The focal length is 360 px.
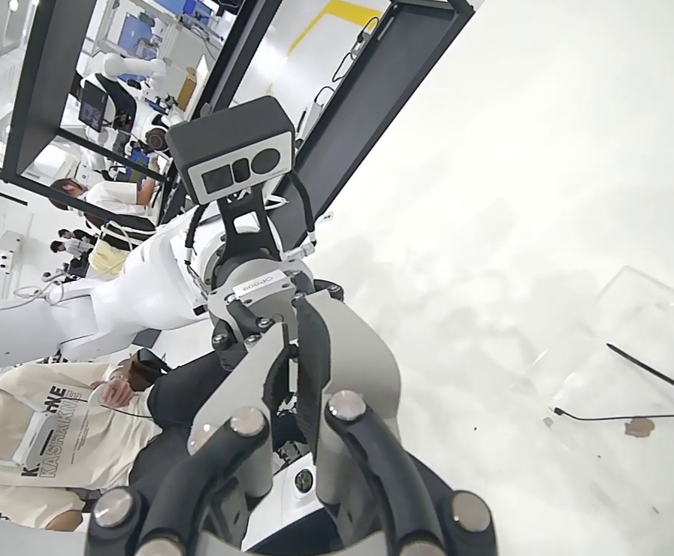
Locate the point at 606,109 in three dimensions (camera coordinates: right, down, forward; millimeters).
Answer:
(195, -122, 273)

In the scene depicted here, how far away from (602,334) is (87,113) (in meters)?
2.557

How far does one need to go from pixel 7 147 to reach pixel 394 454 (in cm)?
92.0

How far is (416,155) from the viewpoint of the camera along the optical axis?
420 mm

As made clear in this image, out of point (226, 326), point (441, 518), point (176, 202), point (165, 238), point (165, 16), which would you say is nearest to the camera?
point (441, 518)

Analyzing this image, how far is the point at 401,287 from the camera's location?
372 mm

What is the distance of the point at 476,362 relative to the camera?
285 mm

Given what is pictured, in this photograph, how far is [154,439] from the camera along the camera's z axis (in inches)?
37.65

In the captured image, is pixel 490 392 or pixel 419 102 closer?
pixel 490 392

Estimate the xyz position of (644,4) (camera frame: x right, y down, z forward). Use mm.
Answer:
(232, -206, 274)

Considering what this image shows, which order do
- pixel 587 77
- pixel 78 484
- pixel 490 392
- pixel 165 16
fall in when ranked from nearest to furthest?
pixel 490 392 < pixel 587 77 < pixel 78 484 < pixel 165 16

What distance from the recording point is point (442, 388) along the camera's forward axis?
0.300m

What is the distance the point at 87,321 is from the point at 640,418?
50.2cm

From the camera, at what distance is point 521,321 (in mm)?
270

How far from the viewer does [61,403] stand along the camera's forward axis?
0.930 metres

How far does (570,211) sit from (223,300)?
252 millimetres

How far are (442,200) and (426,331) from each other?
13.1 centimetres

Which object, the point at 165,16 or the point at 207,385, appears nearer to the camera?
the point at 207,385

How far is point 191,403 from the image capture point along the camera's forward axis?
0.954 metres

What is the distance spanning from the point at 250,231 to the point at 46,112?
77.0 centimetres

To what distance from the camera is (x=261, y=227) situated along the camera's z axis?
0.287 m

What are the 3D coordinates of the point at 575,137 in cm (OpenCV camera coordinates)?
(17.9, -10.5, 28.5)
